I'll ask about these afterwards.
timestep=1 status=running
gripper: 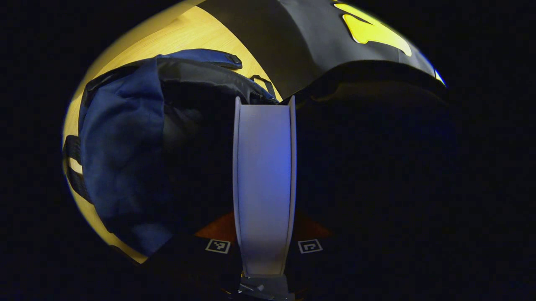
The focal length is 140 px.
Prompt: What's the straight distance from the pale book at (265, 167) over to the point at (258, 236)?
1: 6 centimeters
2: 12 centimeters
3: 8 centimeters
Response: 1

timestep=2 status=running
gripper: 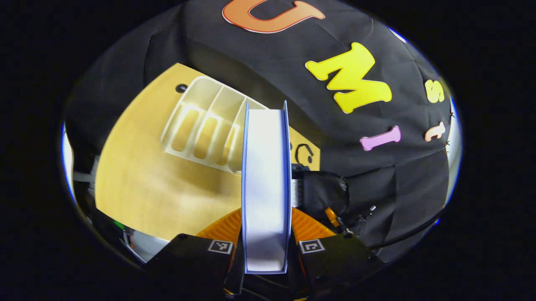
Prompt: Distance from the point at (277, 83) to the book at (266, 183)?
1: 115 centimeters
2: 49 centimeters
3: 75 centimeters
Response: 2

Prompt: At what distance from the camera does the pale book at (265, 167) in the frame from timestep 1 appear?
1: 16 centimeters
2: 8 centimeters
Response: 2

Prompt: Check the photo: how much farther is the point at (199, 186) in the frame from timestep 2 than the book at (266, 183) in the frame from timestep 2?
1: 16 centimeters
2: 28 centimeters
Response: 2

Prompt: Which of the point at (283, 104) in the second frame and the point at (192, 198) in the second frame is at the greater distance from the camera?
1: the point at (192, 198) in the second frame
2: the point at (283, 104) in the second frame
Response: 2

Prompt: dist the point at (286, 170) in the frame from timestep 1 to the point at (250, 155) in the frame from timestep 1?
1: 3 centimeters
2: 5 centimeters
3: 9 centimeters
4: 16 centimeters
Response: 1

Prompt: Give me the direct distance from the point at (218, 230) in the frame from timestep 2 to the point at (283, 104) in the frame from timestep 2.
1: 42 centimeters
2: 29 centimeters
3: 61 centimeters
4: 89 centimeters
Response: 3

